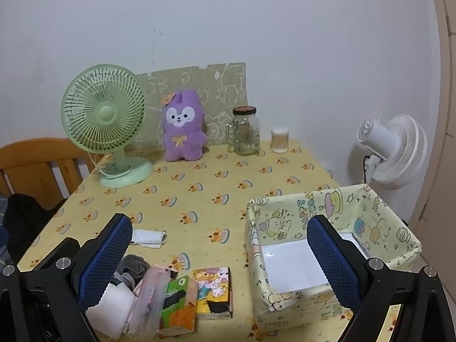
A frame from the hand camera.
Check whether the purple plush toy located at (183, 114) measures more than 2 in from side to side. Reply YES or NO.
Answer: YES.
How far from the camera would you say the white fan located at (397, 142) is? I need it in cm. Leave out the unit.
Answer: 59.2
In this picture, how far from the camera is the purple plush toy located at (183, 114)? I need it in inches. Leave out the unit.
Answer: 25.9
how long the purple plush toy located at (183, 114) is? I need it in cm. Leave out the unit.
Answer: 22.0
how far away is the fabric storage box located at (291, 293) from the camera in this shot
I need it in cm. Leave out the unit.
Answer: 15.5
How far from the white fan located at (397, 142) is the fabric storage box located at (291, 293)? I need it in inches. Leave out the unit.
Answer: 28.7
